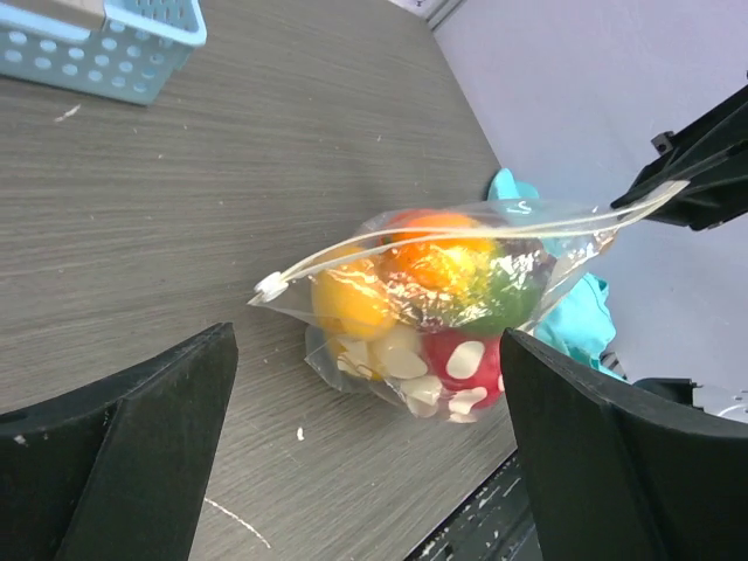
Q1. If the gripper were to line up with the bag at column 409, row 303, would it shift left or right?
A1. I'd say right.

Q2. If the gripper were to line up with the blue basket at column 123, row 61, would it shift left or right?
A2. I'd say left.

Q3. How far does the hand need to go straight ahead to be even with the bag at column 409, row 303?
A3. Still 3.2 in.

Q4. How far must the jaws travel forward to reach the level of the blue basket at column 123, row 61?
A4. 8.7 in from the fingertips.

